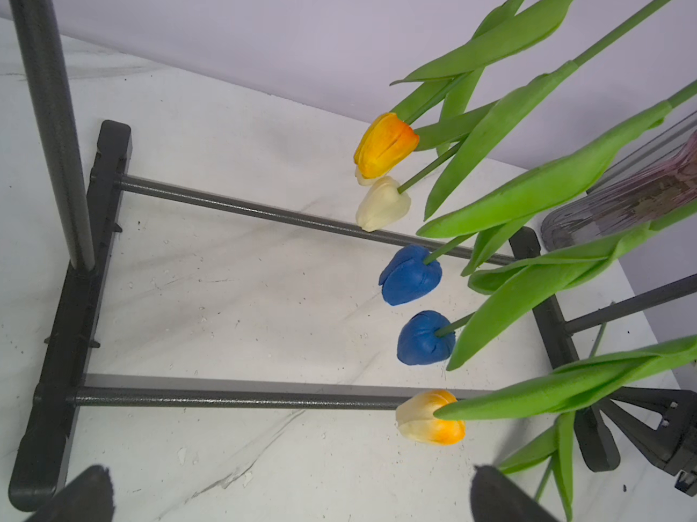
> What is the separation between the fingertips and the blue tulip seen at (412, 282)? [centimetres] Reply in plain English.
The fingertips are 19.1 cm from the blue tulip seen at (412, 282).
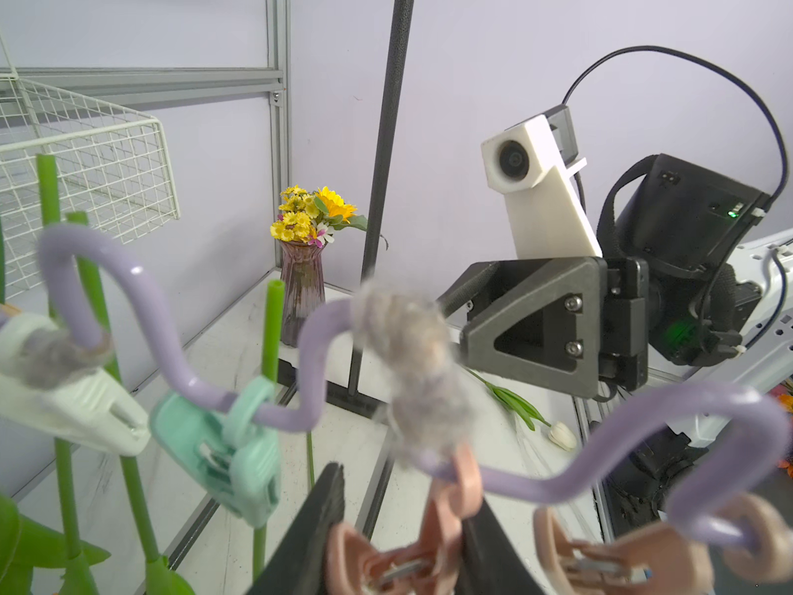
> What is the separation between the fingertips and the peach clothespin seen at (421, 566)? [centimetres] Reply in plain English.
The fingertips are 2.0 cm from the peach clothespin seen at (421, 566).
